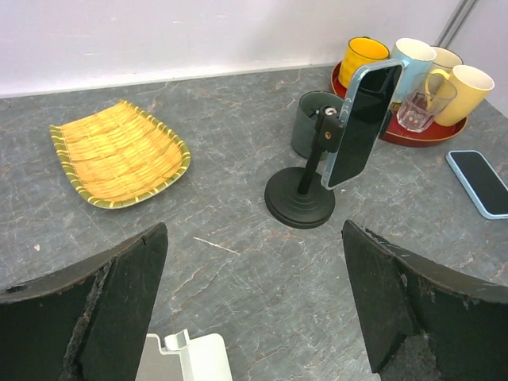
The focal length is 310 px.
If the robot turns its camera a little to the right, does the woven yellow bamboo dish near <121, 156> move toward the middle of the view? Format: JSON
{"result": "no"}
Seen from the wrist camera, if the arm fetches the dark cup and brings it back to the gripper's starting point, is the trip back a move to the left? Format: JSON
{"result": "yes"}
Would pushing the dark cup toward the gripper mean moving it leftward in the camera's view? Format: JSON
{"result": "yes"}
